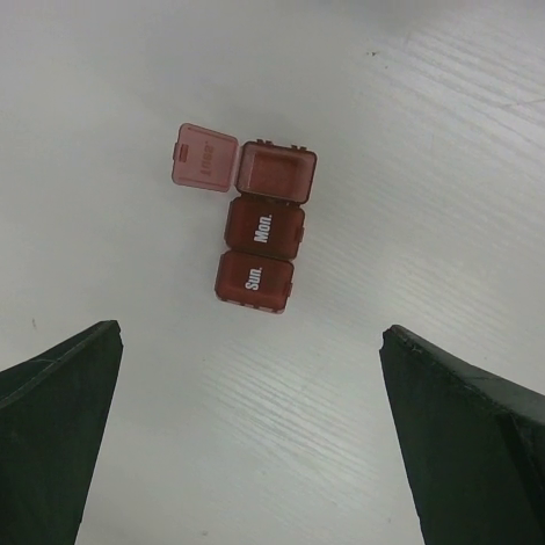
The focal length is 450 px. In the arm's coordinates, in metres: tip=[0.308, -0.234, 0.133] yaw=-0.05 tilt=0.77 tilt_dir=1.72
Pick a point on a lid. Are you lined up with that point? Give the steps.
Lid: pixel (206, 153)
Spot straight below the gripper: (282, 294)
Error right in the picture ≈ -0.034 m
Error up in the picture ≈ 0.070 m
Picture right, in the arm's axes = (cos(yaw), sin(yaw)) = (cos(-0.05), sin(-0.05)) = (0.999, -0.050)
Picture up, in the arm's axes = (-sin(yaw), cos(yaw)) = (0.050, 0.999)
Move = error right * picture right + error up * picture up = -0.034 * (0.999, -0.050) + 0.070 * (0.050, 0.999) = (-0.030, 0.072) m
Target = tip + move = (0.308, -0.234) + (-0.030, 0.072) = (0.278, -0.162) m
Distance to move = sqrt((-0.030)^2 + 0.072^2) = 0.078 m
Lined up (within 0.02 m)? 0.078 >= 0.02, so no
